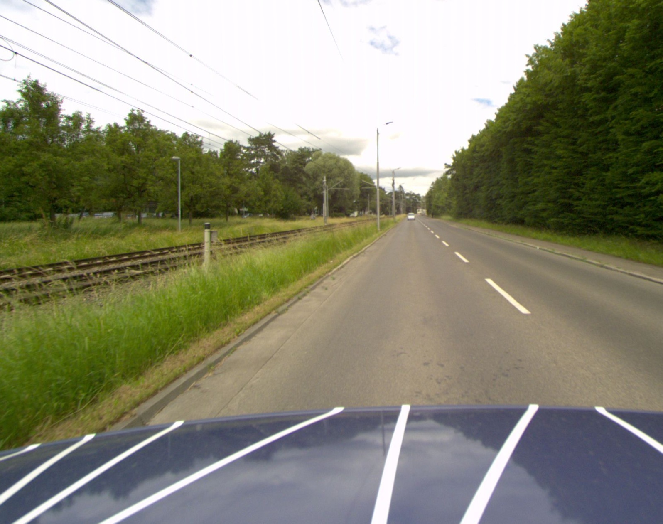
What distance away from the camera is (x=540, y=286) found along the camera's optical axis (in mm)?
7717

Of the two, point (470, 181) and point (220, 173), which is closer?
point (220, 173)

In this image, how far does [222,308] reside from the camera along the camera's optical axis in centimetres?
597

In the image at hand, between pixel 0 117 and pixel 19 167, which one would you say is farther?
pixel 19 167

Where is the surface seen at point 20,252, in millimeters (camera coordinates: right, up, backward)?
(-12564, 599, -18775)

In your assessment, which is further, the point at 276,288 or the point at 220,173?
the point at 220,173

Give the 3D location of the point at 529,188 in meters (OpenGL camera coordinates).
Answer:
(14.35, 5.22, -24.83)

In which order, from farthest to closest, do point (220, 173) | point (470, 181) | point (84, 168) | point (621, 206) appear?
1. point (470, 181)
2. point (220, 173)
3. point (84, 168)
4. point (621, 206)

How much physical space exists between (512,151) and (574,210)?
12.2 meters

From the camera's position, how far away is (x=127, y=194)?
114ft

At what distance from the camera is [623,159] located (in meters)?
13.0

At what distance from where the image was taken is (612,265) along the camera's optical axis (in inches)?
396

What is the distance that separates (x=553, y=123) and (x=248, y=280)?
23.9 meters

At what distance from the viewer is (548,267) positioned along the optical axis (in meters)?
10.1

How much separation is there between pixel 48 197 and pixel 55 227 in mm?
2563

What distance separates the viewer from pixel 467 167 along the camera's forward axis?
54.2 meters

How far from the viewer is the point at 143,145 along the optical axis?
34.7 metres

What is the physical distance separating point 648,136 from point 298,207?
63560 mm

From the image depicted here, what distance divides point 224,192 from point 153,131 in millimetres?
9906

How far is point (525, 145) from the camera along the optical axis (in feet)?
82.9

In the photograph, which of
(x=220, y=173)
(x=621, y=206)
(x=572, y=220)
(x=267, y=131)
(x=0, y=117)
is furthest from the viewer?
(x=267, y=131)

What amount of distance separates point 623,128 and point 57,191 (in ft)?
102

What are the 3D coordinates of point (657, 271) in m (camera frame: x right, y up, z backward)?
(9.07, -0.35, -9.07)
